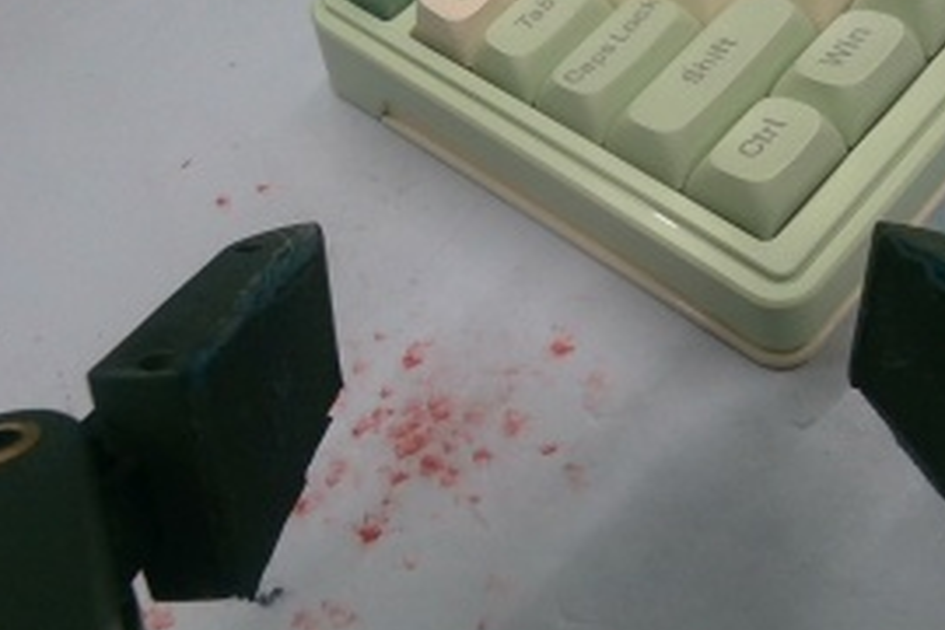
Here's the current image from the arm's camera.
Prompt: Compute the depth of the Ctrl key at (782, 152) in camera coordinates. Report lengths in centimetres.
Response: 12.3 cm

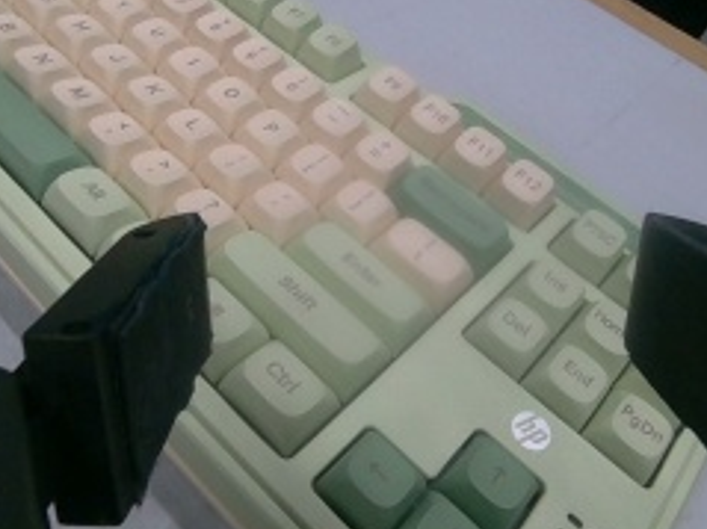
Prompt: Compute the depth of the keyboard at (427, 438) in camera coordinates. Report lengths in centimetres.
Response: 14.9 cm

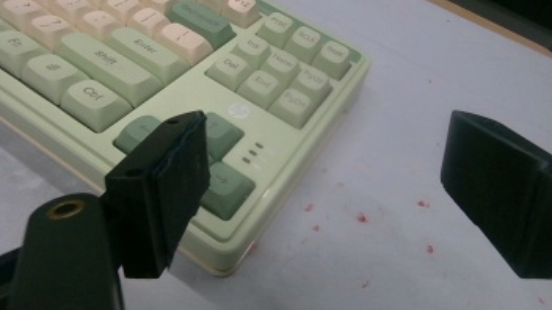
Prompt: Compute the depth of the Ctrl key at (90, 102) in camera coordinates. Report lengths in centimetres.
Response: 14.0 cm

